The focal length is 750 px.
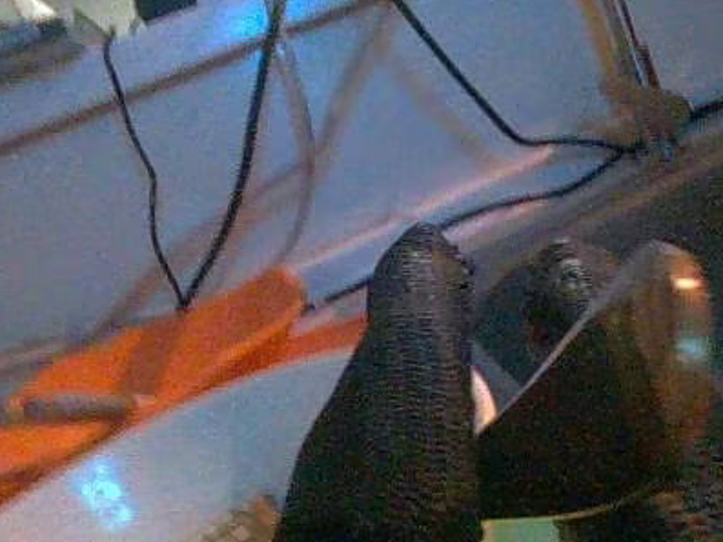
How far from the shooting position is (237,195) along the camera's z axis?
47.7 cm

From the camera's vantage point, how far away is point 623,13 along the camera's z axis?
1.673ft

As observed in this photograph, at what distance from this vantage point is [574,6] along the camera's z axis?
1.809ft

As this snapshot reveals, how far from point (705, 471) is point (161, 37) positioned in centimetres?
50.4

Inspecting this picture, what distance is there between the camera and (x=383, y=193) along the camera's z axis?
562 millimetres

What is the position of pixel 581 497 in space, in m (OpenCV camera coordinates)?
(0.020, 0.020, 0.065)

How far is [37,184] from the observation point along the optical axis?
1.695ft

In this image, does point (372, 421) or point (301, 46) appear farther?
point (301, 46)

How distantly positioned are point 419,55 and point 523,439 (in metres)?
0.502

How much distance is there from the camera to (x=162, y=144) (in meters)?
0.521

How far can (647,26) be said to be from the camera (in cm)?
56.9

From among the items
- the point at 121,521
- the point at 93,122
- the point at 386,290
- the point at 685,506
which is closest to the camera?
the point at 685,506

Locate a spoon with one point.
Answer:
(625,375)

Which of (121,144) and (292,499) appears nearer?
(292,499)

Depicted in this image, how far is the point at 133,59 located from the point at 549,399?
49.3 centimetres

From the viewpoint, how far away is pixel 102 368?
0.447m

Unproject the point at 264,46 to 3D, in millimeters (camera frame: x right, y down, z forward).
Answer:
(-62, -144, 471)

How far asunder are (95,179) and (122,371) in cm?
14.9
